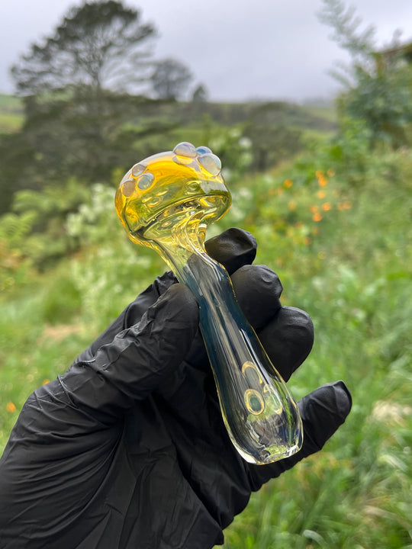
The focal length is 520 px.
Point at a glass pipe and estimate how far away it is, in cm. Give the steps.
Position in the image: (228, 337)
Edges: (155, 156), (278, 458)
Span in pixels = √((278 - 155)² + (458 - 156)²) = 326 px
True span ≈ 11.2 cm
Depth = focal length · true span / span in pixels = 520 · 11.2 / 326 = 17.9 cm
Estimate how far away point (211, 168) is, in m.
0.173
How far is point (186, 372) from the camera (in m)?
0.213
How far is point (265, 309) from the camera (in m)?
0.202
